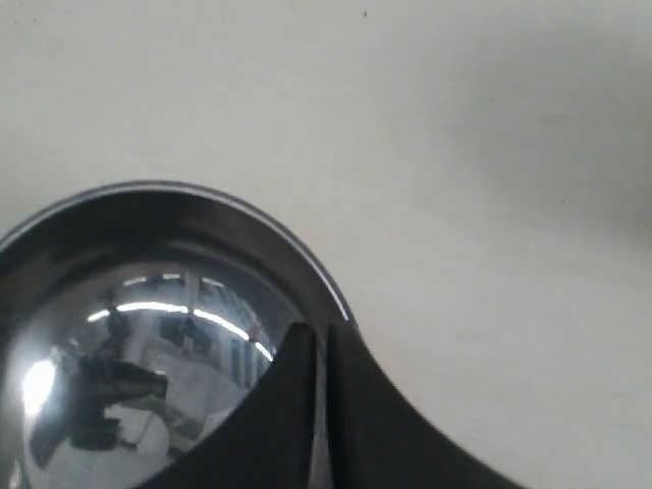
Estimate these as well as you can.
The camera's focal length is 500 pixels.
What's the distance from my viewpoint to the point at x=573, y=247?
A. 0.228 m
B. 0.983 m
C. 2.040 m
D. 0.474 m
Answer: A
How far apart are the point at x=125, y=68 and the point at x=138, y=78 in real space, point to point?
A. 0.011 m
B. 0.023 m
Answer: A
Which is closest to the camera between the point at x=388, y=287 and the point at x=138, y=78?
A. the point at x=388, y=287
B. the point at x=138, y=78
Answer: A
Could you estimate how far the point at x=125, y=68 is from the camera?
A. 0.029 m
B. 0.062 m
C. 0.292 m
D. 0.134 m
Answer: C
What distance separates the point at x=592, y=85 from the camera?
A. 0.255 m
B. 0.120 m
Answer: A
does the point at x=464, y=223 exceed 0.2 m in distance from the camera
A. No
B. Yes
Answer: B
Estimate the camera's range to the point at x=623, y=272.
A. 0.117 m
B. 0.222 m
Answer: B
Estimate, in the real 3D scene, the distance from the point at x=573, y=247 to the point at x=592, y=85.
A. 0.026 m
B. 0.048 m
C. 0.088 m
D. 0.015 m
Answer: C
